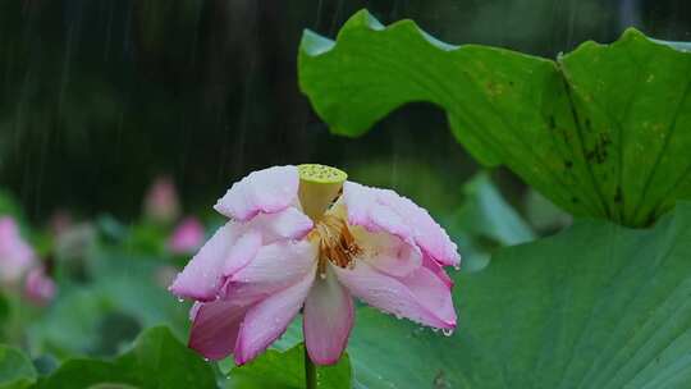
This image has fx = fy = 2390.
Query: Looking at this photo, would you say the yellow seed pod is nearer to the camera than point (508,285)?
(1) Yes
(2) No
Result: (1) Yes
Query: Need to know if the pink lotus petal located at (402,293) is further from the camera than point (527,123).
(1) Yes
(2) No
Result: (2) No
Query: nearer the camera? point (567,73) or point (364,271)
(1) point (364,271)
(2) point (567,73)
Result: (1) point (364,271)
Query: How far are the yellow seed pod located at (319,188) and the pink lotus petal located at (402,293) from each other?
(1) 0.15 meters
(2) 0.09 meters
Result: (2) 0.09 meters
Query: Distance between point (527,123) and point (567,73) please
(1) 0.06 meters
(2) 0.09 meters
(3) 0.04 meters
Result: (2) 0.09 meters
